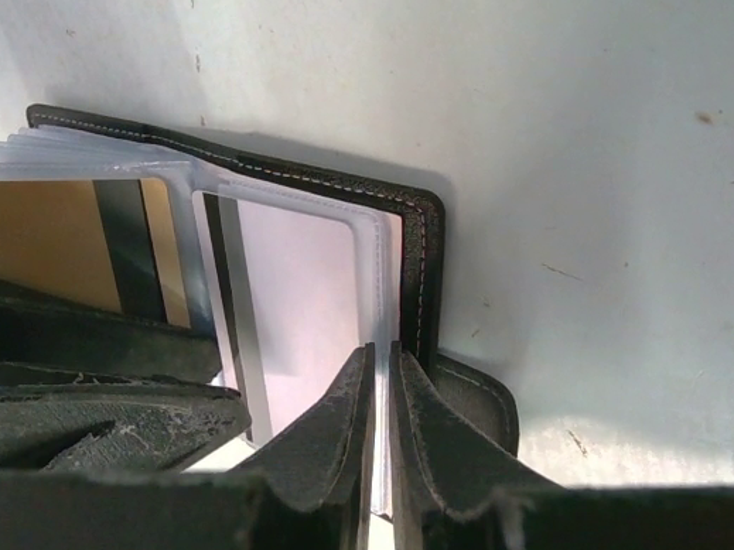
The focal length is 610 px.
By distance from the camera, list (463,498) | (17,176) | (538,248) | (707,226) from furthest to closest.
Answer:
(17,176) > (538,248) > (707,226) > (463,498)

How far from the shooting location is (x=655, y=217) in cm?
10.6

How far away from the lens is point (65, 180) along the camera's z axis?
174mm

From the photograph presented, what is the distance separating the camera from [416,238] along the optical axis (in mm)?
134

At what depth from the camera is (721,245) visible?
10.1 centimetres

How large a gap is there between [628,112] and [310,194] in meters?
0.073

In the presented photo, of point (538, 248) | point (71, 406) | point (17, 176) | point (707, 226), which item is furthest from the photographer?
point (17, 176)

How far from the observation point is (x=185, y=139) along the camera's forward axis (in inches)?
6.79

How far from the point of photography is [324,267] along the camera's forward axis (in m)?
0.152

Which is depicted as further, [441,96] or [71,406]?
[71,406]

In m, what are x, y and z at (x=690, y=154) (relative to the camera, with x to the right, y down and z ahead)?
(0.054, -0.020, 0.099)

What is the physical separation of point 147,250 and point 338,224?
0.065 m

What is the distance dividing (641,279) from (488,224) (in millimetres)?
32

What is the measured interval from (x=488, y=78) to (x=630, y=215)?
0.037 meters

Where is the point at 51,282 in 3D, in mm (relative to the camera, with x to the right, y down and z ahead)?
(-96, 2, 189)

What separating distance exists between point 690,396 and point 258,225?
10.7cm

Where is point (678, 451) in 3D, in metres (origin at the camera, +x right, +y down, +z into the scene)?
(0.063, 0.036, 0.119)

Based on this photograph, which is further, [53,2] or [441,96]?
[53,2]

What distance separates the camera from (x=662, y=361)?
114 millimetres

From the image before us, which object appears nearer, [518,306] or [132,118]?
[518,306]

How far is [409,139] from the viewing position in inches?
5.14

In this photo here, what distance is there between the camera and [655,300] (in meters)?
0.111

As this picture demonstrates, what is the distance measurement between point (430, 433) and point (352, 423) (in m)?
0.013
